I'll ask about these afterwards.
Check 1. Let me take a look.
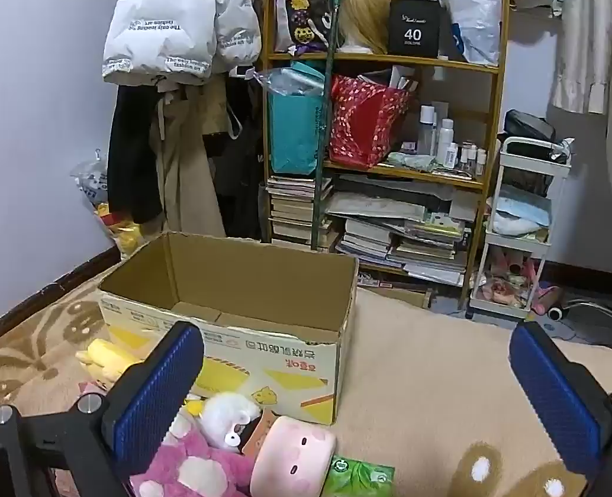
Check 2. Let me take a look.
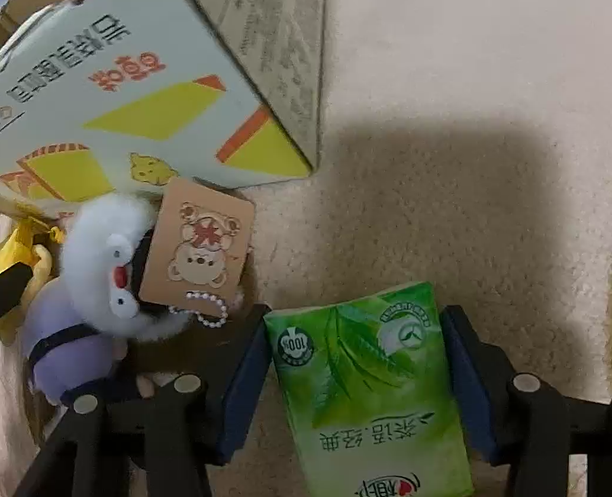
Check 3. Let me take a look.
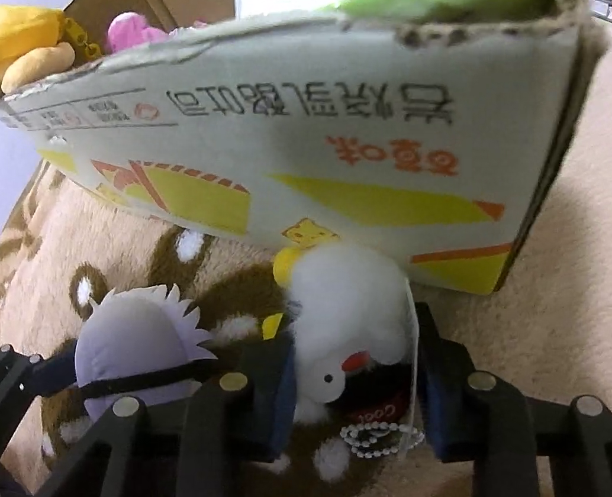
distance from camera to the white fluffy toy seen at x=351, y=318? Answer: ~3.8 inches
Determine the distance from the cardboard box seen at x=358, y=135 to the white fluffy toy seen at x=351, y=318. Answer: ~2.0 inches
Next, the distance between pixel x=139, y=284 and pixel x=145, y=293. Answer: ~1.4 inches
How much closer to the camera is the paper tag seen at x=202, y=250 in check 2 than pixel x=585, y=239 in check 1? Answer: 36.2 inches
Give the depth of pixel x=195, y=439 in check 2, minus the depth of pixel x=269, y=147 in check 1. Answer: -40.4 inches
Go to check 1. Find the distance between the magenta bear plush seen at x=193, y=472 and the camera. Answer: ~8.8 inches
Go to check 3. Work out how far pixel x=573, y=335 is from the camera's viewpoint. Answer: ~4.2 inches
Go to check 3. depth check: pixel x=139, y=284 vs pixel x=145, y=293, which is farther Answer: pixel x=139, y=284
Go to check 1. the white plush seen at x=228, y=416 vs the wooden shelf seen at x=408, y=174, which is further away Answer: the wooden shelf
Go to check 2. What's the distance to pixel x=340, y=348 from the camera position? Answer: ~4.0 inches
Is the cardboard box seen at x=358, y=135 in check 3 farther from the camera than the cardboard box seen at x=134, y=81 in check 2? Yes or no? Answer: no
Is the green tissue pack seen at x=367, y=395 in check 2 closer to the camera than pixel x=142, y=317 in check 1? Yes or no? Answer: yes
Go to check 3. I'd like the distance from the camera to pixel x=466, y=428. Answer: ~2.6 inches
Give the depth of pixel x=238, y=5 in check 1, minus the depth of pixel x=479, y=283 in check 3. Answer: 28.0 inches
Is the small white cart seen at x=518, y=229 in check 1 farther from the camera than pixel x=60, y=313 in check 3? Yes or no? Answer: yes
